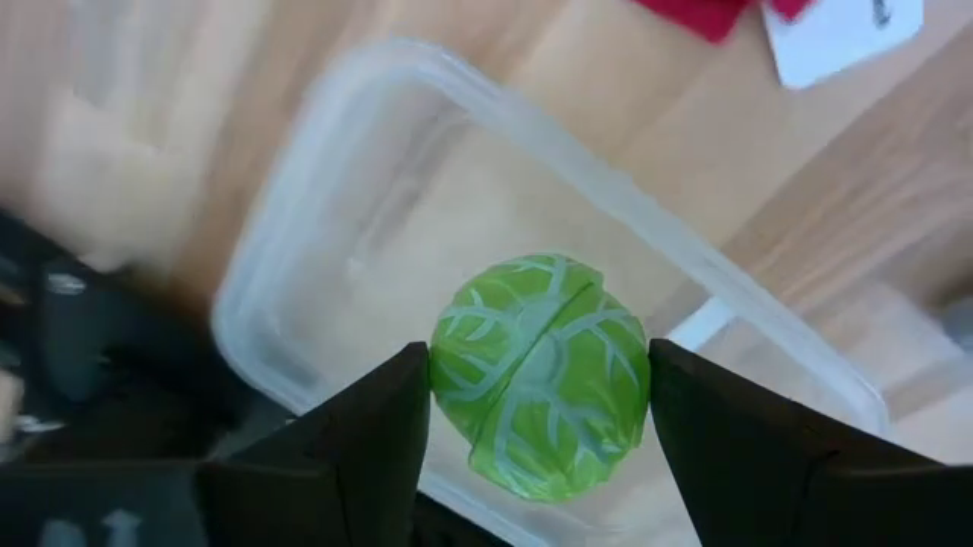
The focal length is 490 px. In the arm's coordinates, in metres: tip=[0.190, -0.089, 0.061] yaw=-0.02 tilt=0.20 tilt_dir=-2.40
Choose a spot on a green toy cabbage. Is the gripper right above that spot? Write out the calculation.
Green toy cabbage: at (541, 398)
Going straight down, the gripper lands at: (537, 363)
Gap right in the picture ≈ 0.002 m
Gap up in the picture ≈ 0.004 m
Picture right, in the arm's axes = (cos(yaw), sin(yaw)) = (cos(-0.02), sin(-0.02)) = (1.000, -0.020)
Picture up, in the arm's axes = (-sin(yaw), cos(yaw)) = (0.020, 1.000)
Move = gap right × picture right + gap up × picture up = 0.002 × (1.000, -0.020) + 0.004 × (0.020, 1.000) = (0.002, 0.004) m
New position = tip + move = (0.190, -0.089) + (0.002, 0.004) = (0.192, -0.085) m
Distance to move = √(0.002² + 0.004²) = 0.004 m
Lined up (within 0.02 m)? 0.004 < 0.02, so yes
